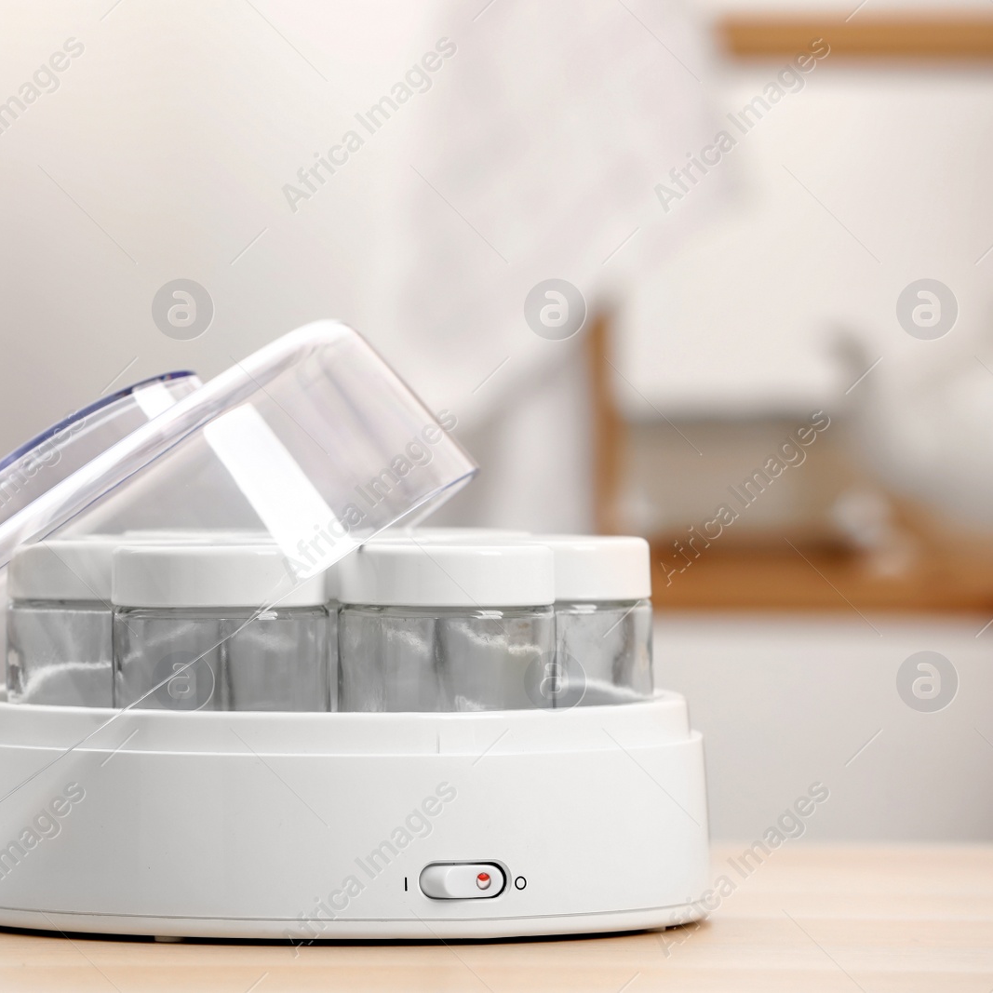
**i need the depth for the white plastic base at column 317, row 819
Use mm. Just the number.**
645

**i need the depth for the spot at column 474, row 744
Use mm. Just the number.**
652

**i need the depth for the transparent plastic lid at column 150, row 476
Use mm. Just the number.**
671

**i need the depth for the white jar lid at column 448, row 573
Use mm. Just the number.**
649

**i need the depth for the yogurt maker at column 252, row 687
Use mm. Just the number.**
662

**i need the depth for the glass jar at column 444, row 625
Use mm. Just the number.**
656

